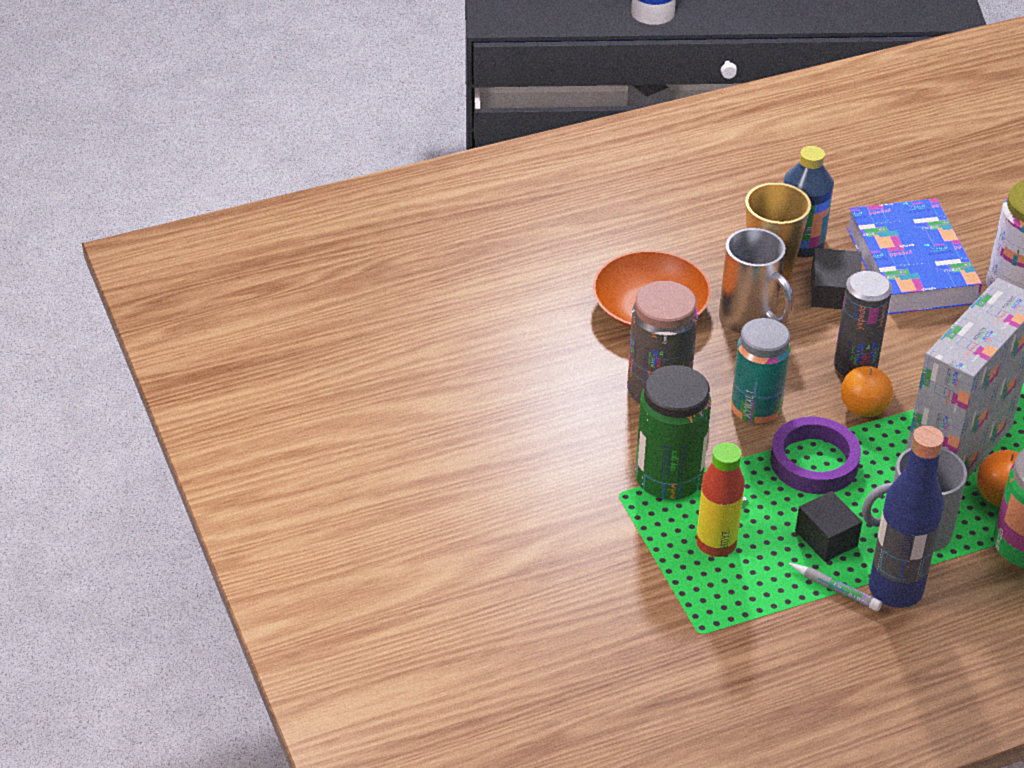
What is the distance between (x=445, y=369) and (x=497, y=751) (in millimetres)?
564

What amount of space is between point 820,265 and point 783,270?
1.82 inches

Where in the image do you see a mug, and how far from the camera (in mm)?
[753,279], 2429 mm

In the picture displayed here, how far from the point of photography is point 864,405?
7.717ft

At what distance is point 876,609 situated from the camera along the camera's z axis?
2.16m

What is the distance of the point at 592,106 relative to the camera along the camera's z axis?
11.977 ft

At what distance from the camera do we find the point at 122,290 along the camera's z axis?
8.330 feet

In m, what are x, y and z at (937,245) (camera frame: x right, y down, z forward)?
(0.540, -0.176, 2.566)

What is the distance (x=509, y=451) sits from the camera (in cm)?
234.0

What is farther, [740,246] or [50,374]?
[50,374]

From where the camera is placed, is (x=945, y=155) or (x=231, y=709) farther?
(x=231, y=709)

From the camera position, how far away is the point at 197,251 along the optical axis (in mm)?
2595

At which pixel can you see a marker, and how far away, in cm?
[839, 587], 218.0 cm

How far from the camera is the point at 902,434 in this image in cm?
236.5

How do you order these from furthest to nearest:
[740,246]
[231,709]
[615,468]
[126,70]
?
1. [126,70]
2. [231,709]
3. [740,246]
4. [615,468]

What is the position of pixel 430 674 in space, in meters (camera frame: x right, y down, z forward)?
(-0.085, 0.302, 2.104)

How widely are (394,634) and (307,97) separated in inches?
87.36

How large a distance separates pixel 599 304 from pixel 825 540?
451 millimetres

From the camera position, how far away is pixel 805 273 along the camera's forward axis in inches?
101.38
